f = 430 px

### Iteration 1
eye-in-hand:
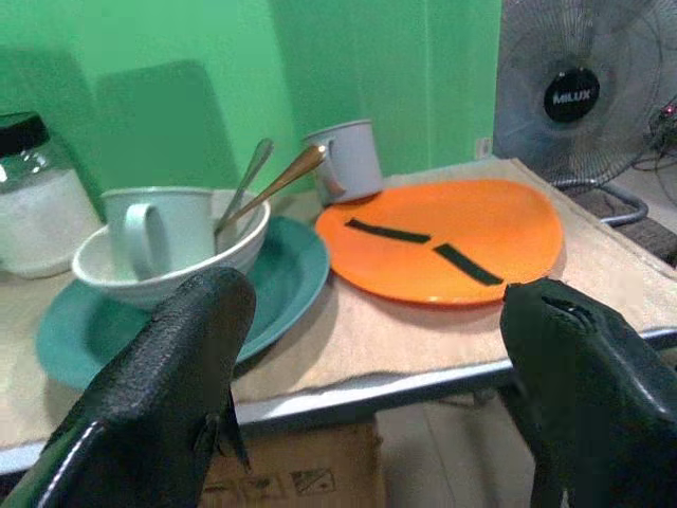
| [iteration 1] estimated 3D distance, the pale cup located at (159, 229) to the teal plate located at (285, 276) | 0.115 meters |
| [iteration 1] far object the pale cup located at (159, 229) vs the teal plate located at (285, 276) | the teal plate |

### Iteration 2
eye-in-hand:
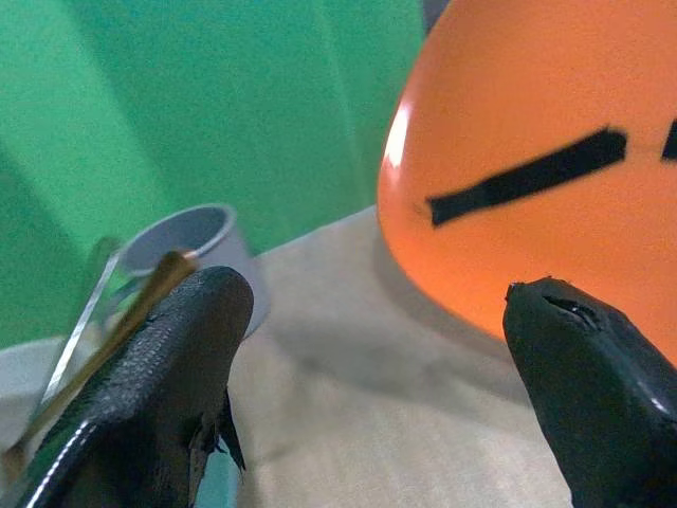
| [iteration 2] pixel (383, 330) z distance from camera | 0.273 meters |
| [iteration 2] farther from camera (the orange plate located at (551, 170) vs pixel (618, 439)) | the orange plate located at (551, 170) |
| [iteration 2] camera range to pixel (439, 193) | 0.243 meters |
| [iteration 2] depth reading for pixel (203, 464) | 0.074 meters |
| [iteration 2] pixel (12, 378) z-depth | 0.228 meters |
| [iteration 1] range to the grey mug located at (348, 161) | 0.455 meters |
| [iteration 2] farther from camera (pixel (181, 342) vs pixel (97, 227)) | pixel (97, 227) |
